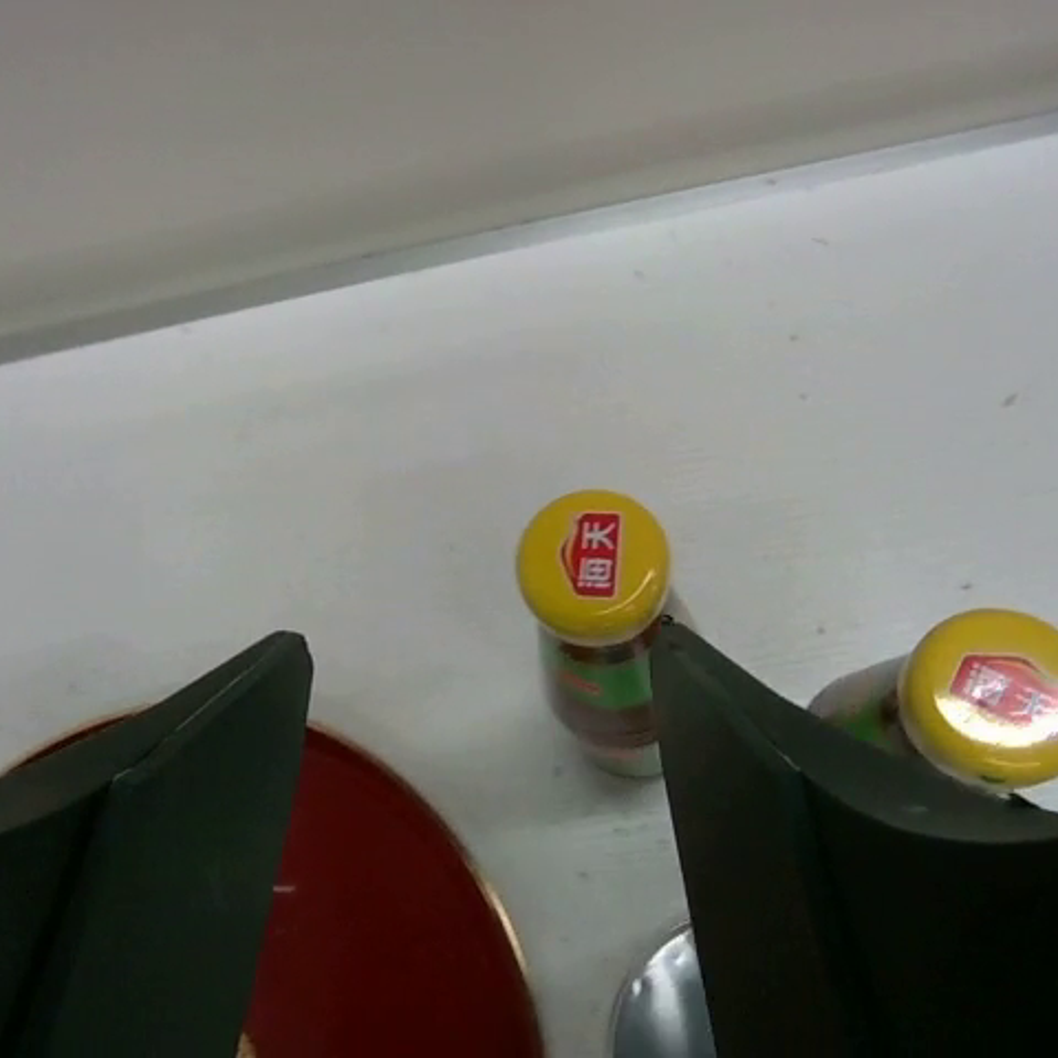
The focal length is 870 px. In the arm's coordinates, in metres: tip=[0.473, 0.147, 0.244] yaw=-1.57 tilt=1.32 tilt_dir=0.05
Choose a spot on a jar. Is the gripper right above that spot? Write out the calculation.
Jar: pixel (995, 695)
Going straight down, the gripper lands at: (606, 815)
Offset right in the picture ≈ 0.090 m
Offset up in the picture ≈ -0.007 m (measured in the arm's xy plane; from this camera angle, the point appears above the landing spot)
Picture right, in the arm's axes = (cos(yaw), sin(yaw)) = (cos(-1.57), sin(-1.57)) = (0.001, -1.000)
Picture up, in the arm's axes = (-sin(yaw), cos(yaw)) = (1.000, 0.001)
Move = offset right · picture right + offset up · picture up = 0.090 · (0.001, -1.000) + (-0.007) · (1.000, 0.001) = (-0.007, -0.090) m
Goal = tip + move = (0.473, 0.147) + (-0.007, -0.090) = (0.466, 0.057) m
Length of the move = √((-0.007)² + (-0.090)²) = 0.090 m
Lined up (within 0.02 m)? 0.090 ≥ 0.02, so no
